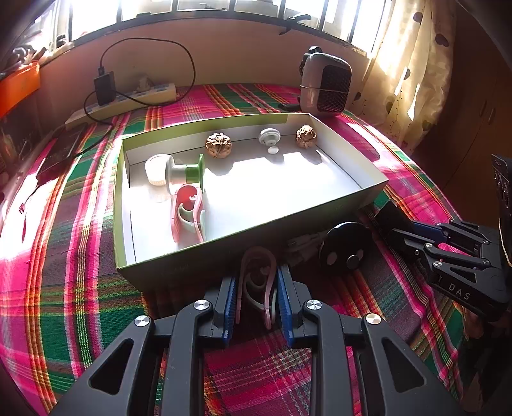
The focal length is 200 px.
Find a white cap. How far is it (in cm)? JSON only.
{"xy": [269, 136], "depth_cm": 21.3}
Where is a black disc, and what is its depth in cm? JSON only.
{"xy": [345, 246], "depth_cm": 12.6}
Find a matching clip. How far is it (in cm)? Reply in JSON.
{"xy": [189, 214], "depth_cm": 13.5}
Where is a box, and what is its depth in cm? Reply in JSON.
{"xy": [223, 252], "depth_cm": 11.2}
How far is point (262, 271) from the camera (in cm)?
11.3
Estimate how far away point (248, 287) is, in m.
0.108
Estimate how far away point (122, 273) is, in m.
0.082
